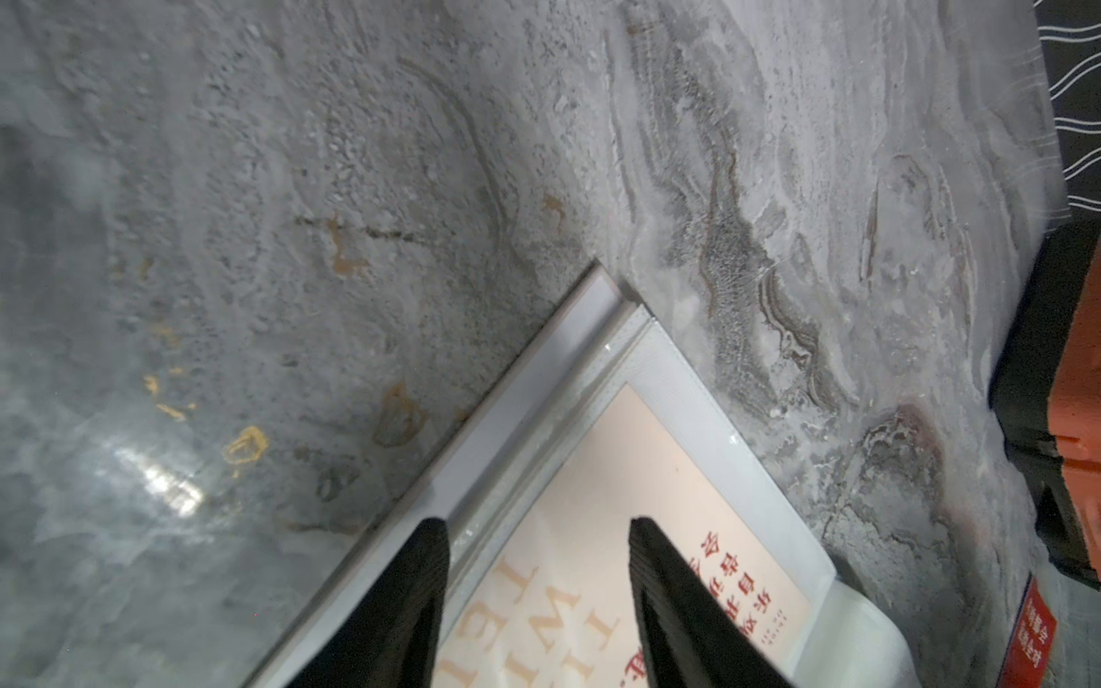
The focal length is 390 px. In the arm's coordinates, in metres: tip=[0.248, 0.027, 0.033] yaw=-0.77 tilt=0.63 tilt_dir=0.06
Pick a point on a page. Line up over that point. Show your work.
Page: at (545, 626)
Spot straight below the gripper: (516, 513)
Error right in the picture ≈ 0.009 m
Error up in the picture ≈ -0.035 m
Picture right, in the arm's axes = (cos(yaw), sin(yaw)) = (cos(-0.77), sin(-0.77)) = (0.718, -0.696)
Picture up, in the arm's axes = (-sin(yaw), cos(yaw)) = (0.696, 0.718)
Move = error right × picture right + error up × picture up = 0.009 × (0.718, -0.696) + (-0.035) × (0.696, 0.718) = (-0.018, -0.031) m
Goal = tip + move = (0.248, 0.027) + (-0.018, -0.031) = (0.230, -0.004) m
Distance to move = √((-0.018)² + (-0.031)²) = 0.036 m
Already lined up (within 0.02 m)? 0.036 ≥ 0.02, so no
